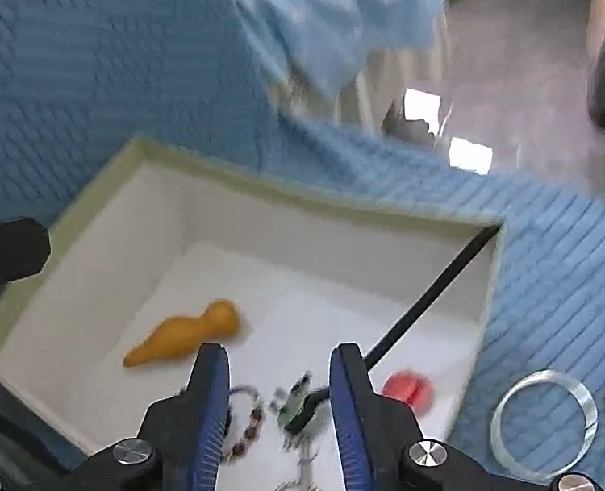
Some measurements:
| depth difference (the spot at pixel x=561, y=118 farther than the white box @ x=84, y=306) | 26 inches |
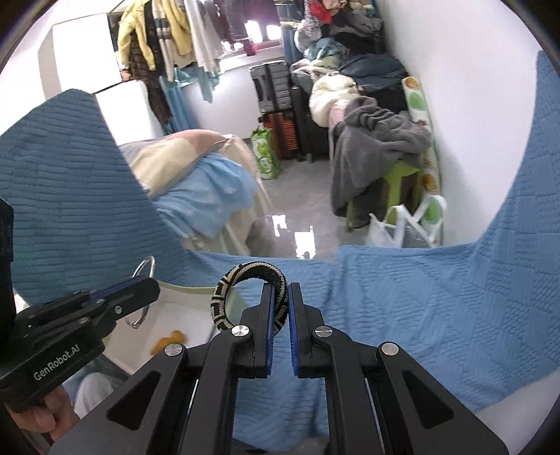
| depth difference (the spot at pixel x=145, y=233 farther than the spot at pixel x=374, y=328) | 4 inches |
